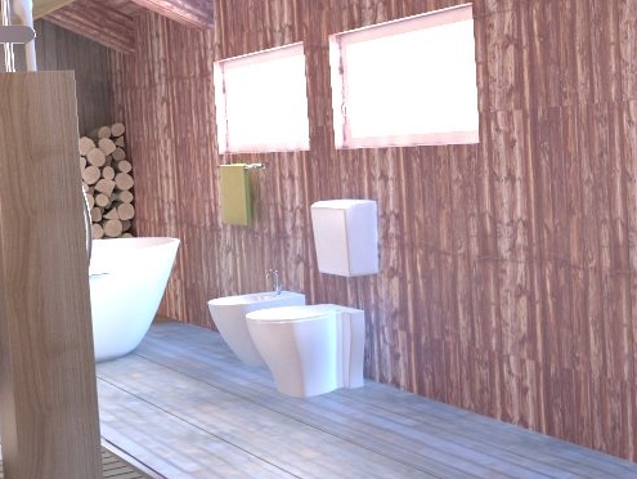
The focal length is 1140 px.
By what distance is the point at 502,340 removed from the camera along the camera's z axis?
4.74 metres

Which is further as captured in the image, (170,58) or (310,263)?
(170,58)

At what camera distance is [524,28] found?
4.41 m

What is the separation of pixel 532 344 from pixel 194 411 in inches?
65.0

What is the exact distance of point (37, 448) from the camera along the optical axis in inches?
137

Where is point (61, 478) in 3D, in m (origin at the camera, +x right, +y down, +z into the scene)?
(-0.79, 0.73, 3.51)

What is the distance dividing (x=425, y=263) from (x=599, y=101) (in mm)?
1374

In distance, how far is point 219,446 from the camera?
468 centimetres

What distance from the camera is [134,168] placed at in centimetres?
874

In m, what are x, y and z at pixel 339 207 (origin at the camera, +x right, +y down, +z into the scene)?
(0.10, -0.15, 5.51)

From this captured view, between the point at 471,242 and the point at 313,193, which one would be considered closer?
the point at 471,242

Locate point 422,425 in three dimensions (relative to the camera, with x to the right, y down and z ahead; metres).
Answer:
(0.44, 0.78, 4.81)

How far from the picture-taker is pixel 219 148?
7227 mm

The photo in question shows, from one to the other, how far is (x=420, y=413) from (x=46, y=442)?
78.2 inches

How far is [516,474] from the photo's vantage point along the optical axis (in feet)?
13.3

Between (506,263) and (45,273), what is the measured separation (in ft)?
6.56

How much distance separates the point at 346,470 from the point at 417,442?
439 millimetres

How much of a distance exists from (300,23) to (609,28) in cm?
239

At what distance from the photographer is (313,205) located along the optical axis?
5763 mm

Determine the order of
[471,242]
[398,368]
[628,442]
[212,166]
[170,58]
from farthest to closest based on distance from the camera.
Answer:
[170,58]
[212,166]
[398,368]
[471,242]
[628,442]

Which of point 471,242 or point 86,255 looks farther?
point 471,242

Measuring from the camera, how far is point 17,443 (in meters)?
3.45

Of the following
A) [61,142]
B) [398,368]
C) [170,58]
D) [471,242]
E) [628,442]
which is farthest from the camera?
[170,58]
